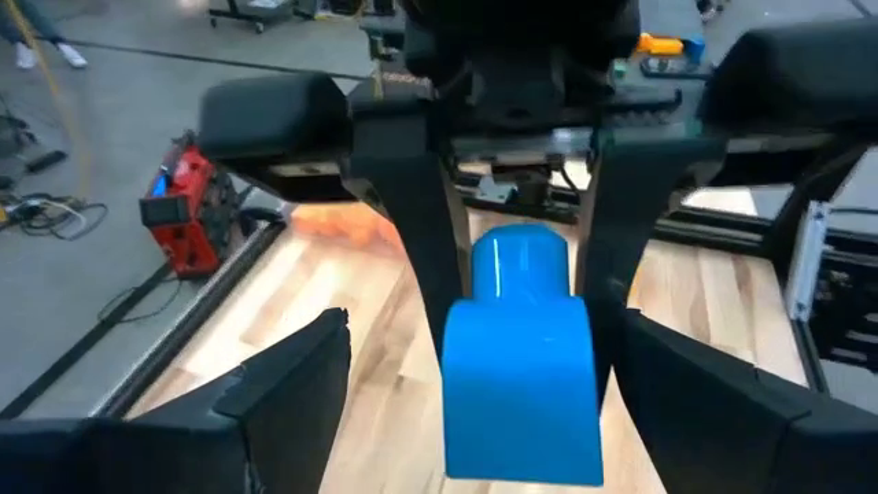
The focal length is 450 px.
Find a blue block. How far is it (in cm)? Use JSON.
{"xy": [519, 395], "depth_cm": 9.0}
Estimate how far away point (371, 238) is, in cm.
66.9
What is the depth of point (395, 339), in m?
0.556
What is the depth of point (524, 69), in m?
0.115
